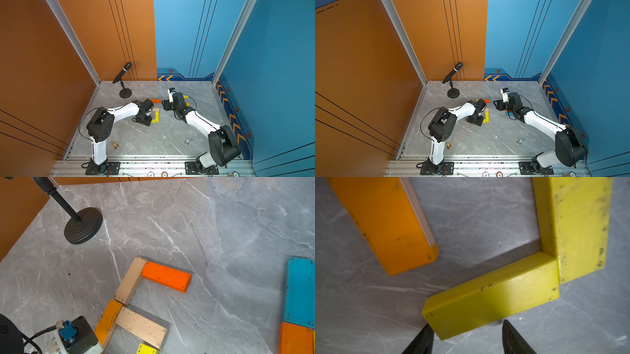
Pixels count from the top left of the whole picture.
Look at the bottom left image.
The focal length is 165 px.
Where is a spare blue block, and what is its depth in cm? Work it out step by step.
Pixel: (298, 292)
Endpoints: (297, 324), (303, 258)
Span in the image = √((303 − 297)² + (324 − 258)²) = 66 px
Real span ≈ 8.9 cm
Distance from the camera = focal length × real span ÷ span in the image = 165 × 8.9 ÷ 66 = 22.2 cm
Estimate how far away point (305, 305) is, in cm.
20.4
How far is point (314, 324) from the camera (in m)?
0.194
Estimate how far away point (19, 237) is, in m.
0.581
